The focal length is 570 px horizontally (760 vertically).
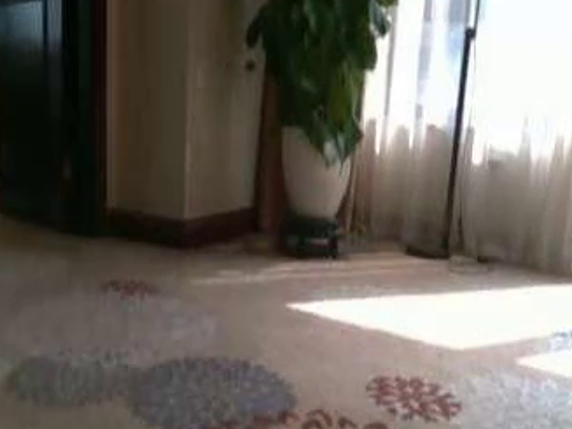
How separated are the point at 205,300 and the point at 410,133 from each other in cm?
155.5

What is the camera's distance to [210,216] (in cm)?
261.5

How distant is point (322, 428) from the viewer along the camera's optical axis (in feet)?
3.542

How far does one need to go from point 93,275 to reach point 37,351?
64.3cm

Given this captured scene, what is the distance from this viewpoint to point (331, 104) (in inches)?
93.16

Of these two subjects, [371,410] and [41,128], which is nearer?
[371,410]

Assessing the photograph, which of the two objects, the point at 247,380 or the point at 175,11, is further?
the point at 175,11

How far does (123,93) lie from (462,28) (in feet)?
5.255

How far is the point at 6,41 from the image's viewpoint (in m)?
2.776

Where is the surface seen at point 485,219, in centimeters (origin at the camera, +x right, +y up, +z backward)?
(96.3, -2.4, -277.8)

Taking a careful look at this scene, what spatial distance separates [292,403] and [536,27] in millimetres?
2059

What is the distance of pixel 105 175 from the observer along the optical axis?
8.346ft

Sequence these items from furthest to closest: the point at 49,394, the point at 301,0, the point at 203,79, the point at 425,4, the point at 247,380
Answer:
the point at 425,4
the point at 203,79
the point at 301,0
the point at 247,380
the point at 49,394

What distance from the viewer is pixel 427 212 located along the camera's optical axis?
2902 mm

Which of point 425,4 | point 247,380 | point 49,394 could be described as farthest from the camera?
point 425,4

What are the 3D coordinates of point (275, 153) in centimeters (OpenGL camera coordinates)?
(-5.4, 22.4, -289.3)

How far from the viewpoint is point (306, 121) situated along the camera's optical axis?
234.3 cm

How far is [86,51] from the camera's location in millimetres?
2481

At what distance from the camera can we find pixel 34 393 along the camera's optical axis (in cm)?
112.5

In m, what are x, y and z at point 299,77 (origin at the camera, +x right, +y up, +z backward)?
(0.053, 0.392, -2.265)

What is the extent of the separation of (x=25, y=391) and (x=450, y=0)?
239.6 centimetres

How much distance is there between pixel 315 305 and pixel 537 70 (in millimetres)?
1495

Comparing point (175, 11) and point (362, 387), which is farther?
point (175, 11)
